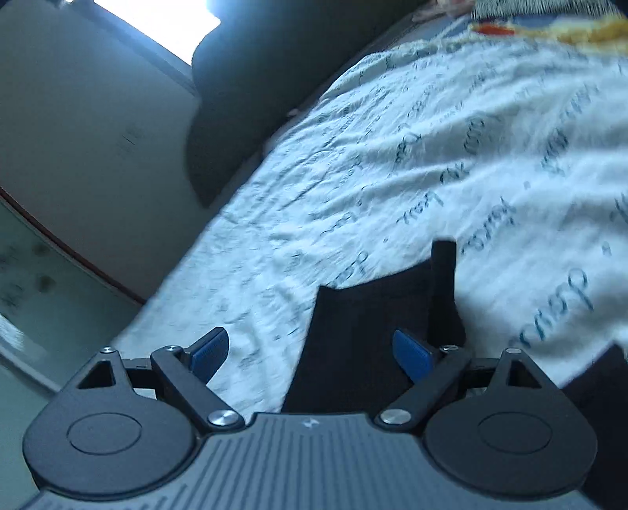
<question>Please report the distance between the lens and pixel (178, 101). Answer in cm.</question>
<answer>I'd say 108.2cm.</answer>
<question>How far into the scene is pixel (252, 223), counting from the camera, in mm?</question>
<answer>Somewhere near 527mm.</answer>
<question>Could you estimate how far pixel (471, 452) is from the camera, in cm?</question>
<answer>4.3cm from the camera.</answer>
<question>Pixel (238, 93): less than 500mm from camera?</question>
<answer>Nope</answer>
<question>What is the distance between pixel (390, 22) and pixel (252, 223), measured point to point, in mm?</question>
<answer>Somewhere around 1255mm.</answer>
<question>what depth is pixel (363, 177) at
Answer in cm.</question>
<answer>Approximately 33.2cm.</answer>
